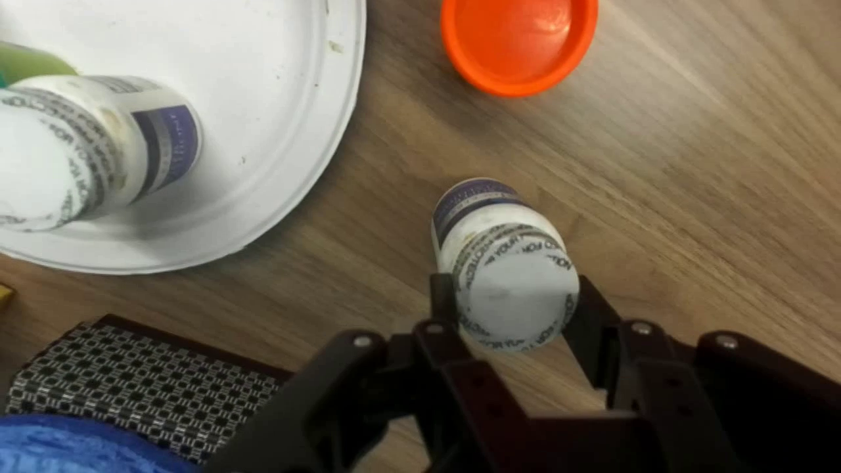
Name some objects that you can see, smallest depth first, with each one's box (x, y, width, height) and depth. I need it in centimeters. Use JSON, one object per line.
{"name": "orange plastic lid", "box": [441, 0, 157, 97], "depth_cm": 16.3}
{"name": "blue plastic object", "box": [0, 415, 198, 58], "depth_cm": 17.1}
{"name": "green object", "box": [0, 41, 77, 46], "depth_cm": 17.2}
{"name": "black patterned box", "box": [7, 315, 284, 149], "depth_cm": 20.6}
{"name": "white paper plate", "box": [0, 0, 366, 275], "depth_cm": 20.9}

